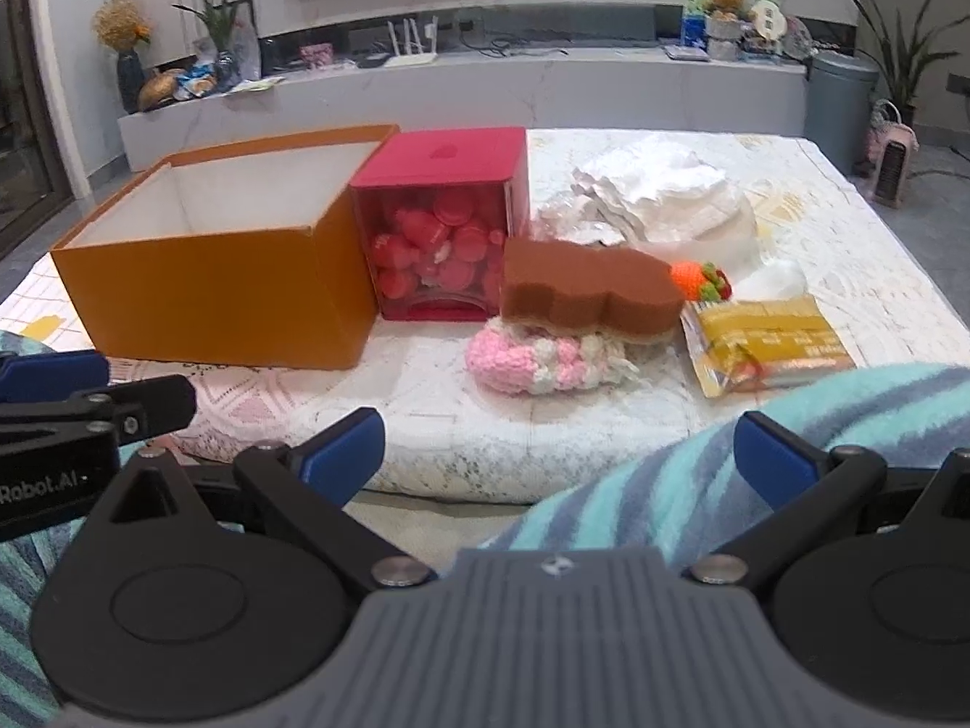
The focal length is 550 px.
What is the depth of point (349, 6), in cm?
181.2
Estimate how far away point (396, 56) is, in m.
1.856
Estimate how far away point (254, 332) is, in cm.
34.4
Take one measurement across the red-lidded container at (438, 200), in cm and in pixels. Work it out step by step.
Physical size: about 14.8 cm
Edges: (437, 131), (444, 320)
Apparent size = sqrt((444 - 437)^2 + (320 - 131)^2) = 189 px
